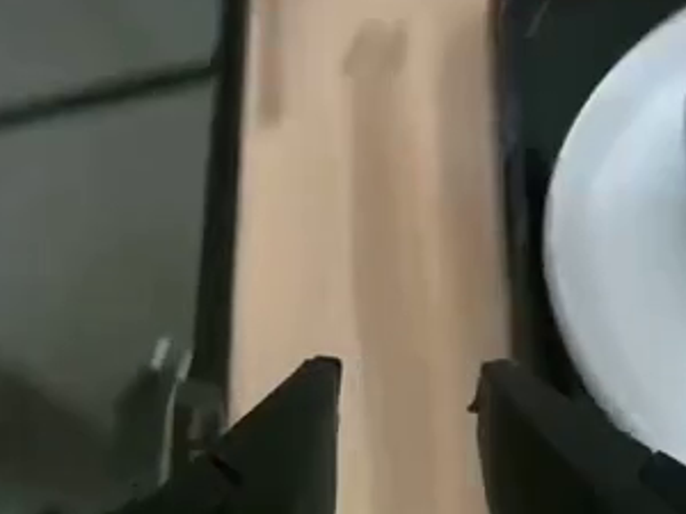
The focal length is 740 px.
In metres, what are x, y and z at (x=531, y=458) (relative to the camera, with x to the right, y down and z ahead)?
(0.021, 0.023, 0.083)

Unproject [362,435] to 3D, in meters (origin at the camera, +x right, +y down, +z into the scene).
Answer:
(0.008, 0.077, 0.320)

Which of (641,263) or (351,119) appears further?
(351,119)

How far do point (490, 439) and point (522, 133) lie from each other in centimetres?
27.5

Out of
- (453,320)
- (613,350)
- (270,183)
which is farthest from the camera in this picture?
(270,183)

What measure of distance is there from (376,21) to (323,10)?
3.7 centimetres

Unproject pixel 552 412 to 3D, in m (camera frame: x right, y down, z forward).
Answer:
(0.024, 0.018, 0.086)

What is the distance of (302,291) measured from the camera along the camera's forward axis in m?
0.362

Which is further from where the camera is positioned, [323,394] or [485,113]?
[485,113]

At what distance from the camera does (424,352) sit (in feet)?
1.077

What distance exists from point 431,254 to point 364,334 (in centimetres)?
4.9

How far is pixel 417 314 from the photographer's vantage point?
0.338m

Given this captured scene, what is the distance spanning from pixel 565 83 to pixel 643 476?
1.065 ft

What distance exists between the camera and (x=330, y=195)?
0.383m

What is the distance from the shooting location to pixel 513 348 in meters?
0.315

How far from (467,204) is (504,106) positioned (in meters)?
0.049

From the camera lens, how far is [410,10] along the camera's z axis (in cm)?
42.5

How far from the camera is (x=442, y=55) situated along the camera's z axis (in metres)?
0.402

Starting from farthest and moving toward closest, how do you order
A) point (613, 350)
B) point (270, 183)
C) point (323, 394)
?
point (270, 183)
point (613, 350)
point (323, 394)

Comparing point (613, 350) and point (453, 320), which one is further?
point (453, 320)

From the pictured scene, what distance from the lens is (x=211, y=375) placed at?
13.94 inches

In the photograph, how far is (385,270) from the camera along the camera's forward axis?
35.3cm
